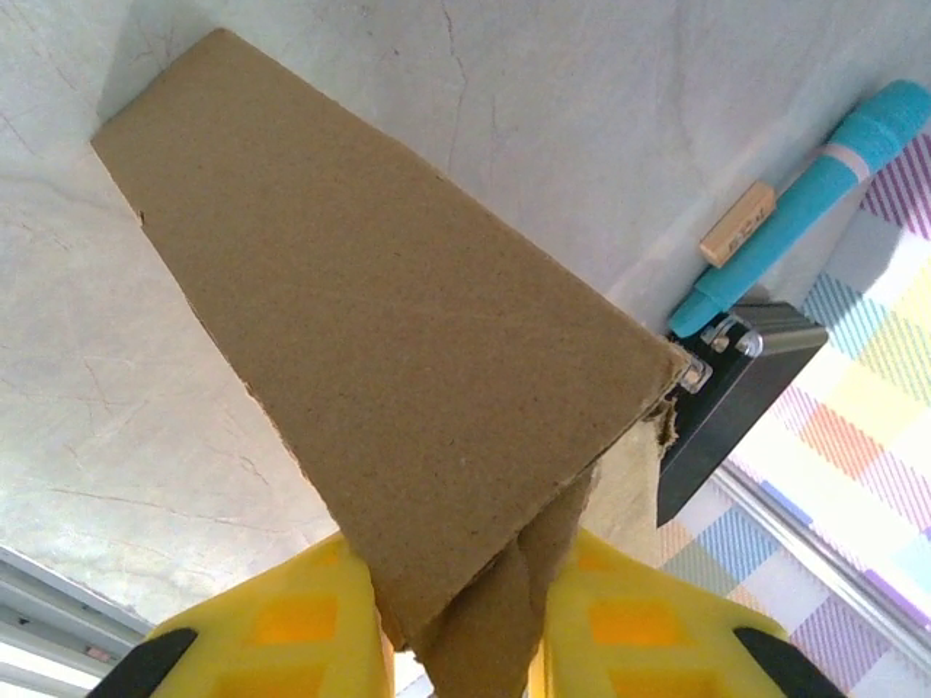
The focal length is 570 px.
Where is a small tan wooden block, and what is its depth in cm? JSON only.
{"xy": [732, 231], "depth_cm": 41.0}
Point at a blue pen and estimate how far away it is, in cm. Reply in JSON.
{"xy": [880, 127], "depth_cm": 40.0}
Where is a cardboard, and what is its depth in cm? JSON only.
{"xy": [444, 378], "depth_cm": 8.8}
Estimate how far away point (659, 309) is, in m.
0.450
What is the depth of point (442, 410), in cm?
8.5
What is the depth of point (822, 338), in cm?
55.5
